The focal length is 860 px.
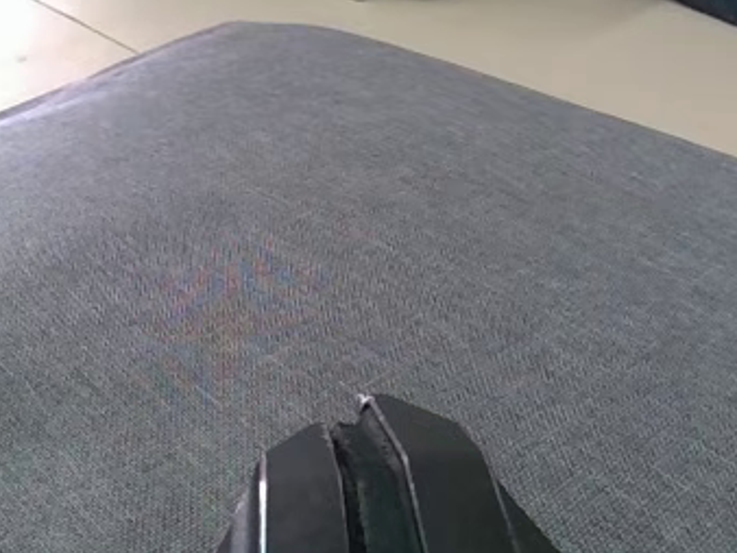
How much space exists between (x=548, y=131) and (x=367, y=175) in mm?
47

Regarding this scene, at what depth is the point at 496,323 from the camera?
0.142 metres

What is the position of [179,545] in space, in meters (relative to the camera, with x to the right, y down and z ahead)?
(-0.023, 0.033, 0.100)

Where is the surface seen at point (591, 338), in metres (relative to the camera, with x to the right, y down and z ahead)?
(0.035, 0.010, 0.139)

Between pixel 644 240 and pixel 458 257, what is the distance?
0.035 metres

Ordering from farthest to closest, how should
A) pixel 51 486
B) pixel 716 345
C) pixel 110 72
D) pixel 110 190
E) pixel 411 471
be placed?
pixel 110 72 → pixel 110 190 → pixel 716 345 → pixel 51 486 → pixel 411 471

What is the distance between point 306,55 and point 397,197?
8.8 cm

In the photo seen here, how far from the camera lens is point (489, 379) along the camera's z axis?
0.130 m

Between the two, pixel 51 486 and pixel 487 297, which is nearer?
pixel 51 486

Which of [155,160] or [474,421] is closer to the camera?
[474,421]

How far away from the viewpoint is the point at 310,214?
0.171m

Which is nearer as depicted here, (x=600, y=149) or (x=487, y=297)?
(x=487, y=297)

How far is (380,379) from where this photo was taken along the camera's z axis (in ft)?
0.425

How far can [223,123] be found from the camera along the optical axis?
20.9cm

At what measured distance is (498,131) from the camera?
8.07 inches

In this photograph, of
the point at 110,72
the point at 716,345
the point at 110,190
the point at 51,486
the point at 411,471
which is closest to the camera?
the point at 411,471

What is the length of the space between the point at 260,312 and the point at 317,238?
2.5cm

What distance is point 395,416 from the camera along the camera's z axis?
0.277 feet

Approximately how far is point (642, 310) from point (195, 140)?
10.8 centimetres

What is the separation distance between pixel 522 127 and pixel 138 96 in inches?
3.85

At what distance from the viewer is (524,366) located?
0.133 metres

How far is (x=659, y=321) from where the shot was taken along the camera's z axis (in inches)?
5.68

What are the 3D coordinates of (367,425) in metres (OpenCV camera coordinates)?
(0.000, 0.015, 0.085)
